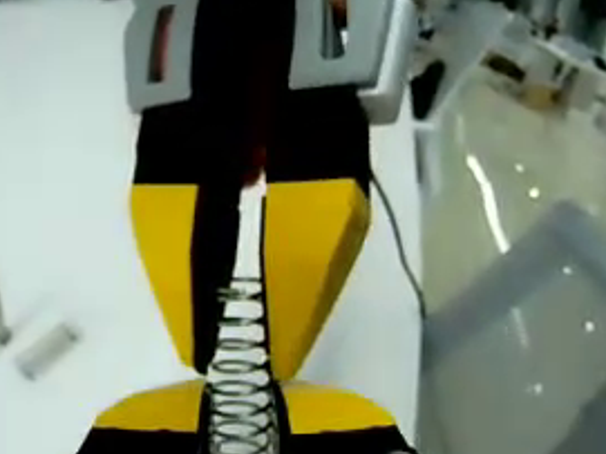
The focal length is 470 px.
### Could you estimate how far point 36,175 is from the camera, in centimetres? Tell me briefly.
The depth of point 36,175 is 42.4 centimetres.

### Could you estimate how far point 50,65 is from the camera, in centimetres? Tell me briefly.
The depth of point 50,65 is 69.0 centimetres.

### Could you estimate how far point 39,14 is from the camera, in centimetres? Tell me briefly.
The depth of point 39,14 is 98.3 centimetres.

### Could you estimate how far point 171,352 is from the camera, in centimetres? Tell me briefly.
The depth of point 171,352 is 30.5 centimetres.

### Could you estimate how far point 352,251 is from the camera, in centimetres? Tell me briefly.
The depth of point 352,251 is 11.0 centimetres.

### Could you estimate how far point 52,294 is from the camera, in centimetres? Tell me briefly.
The depth of point 52,294 is 31.2 centimetres.

